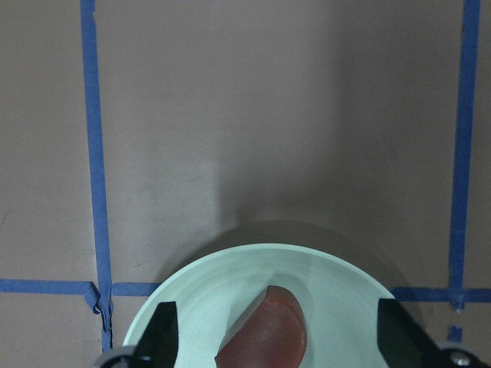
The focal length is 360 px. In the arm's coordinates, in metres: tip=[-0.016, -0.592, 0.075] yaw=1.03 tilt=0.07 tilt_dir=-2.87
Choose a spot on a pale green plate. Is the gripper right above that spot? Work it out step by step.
Pale green plate: pixel (337, 271)
Where the gripper would land: (273, 267)
Offset right in the image ≈ 0.040 m
Offset up in the image ≈ 0.000 m
Image right, in the arm's axes = (cos(yaw), sin(yaw)) = (cos(1.03), sin(1.03)) = (0.515, 0.857)
Image up, in the arm's axes = (-sin(yaw), cos(yaw)) = (-0.857, 0.515)
Move = offset right · image right + offset up · image up = 0.040 · (0.515, 0.857) + 0.000 · (-0.857, 0.515) = (0.021, 0.034) m
Goal = tip + move = (-0.016, -0.592) + (0.021, 0.034) = (0.005, -0.558) m
Distance to move = √(0.021² + 0.034²) = 0.040 m
Lined up (within 0.02 m)? 0.040 ≥ 0.02, so no
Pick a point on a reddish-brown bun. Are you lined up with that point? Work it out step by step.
Reddish-brown bun: pixel (264, 333)
Where the gripper would land: (273, 267)
Offset right in the image ≈ -0.006 m
Offset up in the image ≈ -0.029 m
Image right, in the arm's axes = (cos(yaw), sin(yaw)) = (cos(1.03), sin(1.03)) = (0.515, 0.857)
Image up, in the arm's axes = (-sin(yaw), cos(yaw)) = (-0.857, 0.515)
Move = offset right · image right + offset up · image up = -0.006 · (0.515, 0.857) + (-0.029) · (-0.857, 0.515) = (0.022, -0.020) m
Goal = tip + move = (-0.016, -0.592) + (0.022, -0.020) = (0.006, -0.612) m
Distance to move = √(0.022² + (-0.020)²) = 0.030 m
Lined up (within 0.02 m)? 0.030 ≥ 0.02, so no
